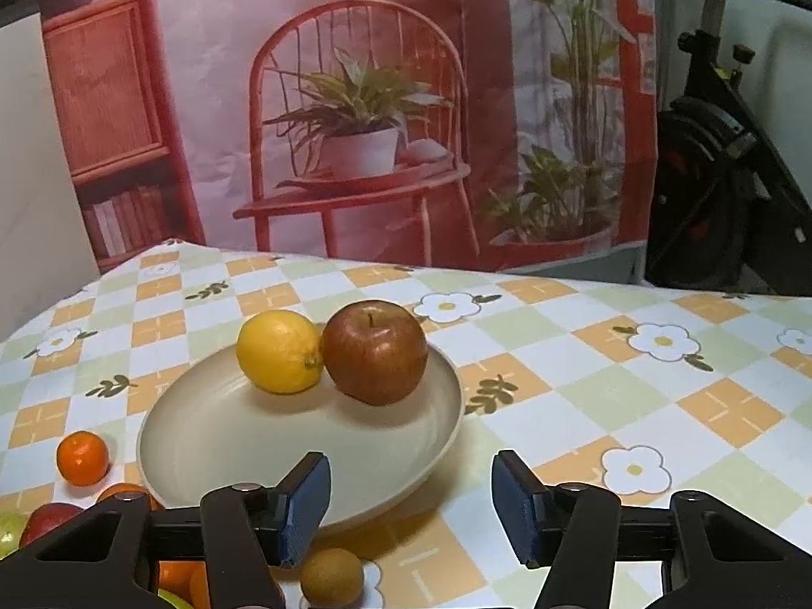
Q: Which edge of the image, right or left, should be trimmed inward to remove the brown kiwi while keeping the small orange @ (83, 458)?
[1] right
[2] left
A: 1
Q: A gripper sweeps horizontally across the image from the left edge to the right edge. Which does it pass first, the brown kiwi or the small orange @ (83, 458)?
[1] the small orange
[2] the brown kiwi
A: 1
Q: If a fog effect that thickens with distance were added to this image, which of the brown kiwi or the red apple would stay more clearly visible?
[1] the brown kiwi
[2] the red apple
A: 1
